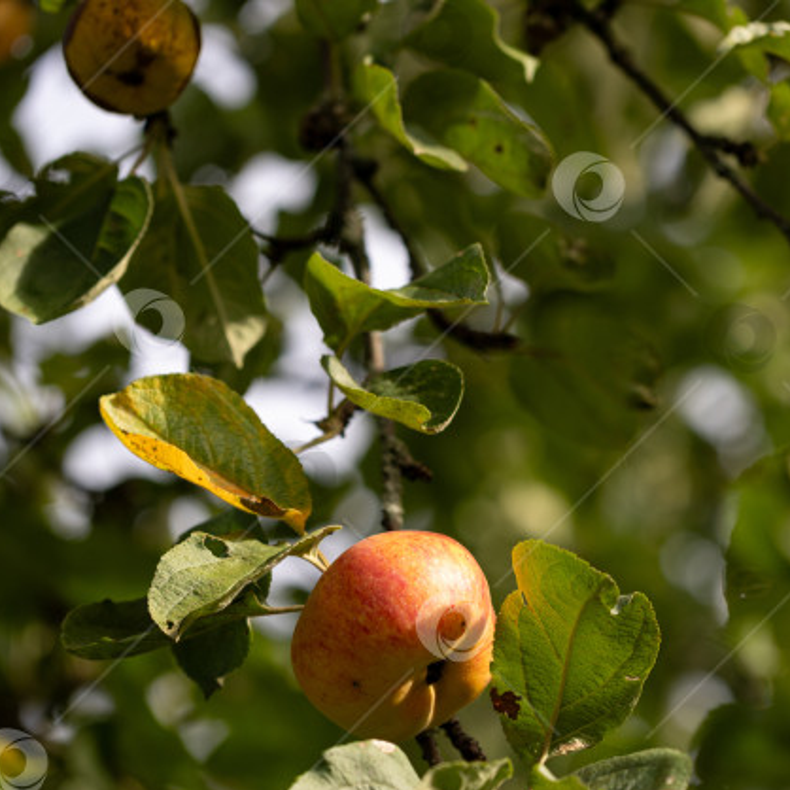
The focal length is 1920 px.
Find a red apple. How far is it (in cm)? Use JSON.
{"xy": [395, 635], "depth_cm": 53.8}
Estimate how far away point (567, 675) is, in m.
0.54
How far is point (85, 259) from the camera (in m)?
0.65
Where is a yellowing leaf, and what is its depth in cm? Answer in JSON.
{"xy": [210, 443], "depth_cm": 55.2}
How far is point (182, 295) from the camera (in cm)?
68.3
